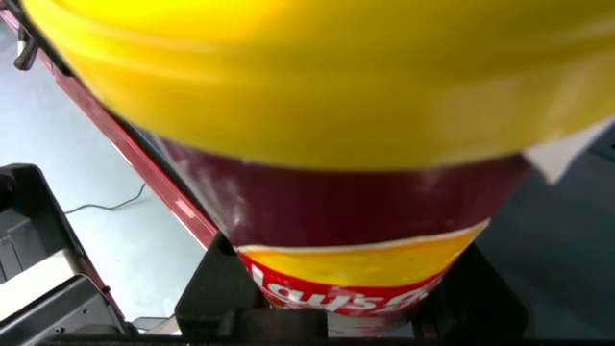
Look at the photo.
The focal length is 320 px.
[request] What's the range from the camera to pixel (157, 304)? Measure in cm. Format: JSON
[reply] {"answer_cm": 117.0}
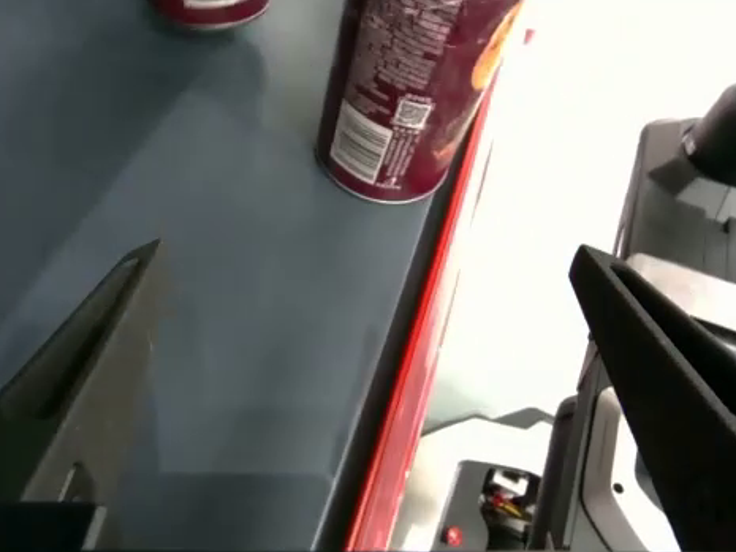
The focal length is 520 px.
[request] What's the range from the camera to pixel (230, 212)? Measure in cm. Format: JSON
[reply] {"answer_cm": 22.5}
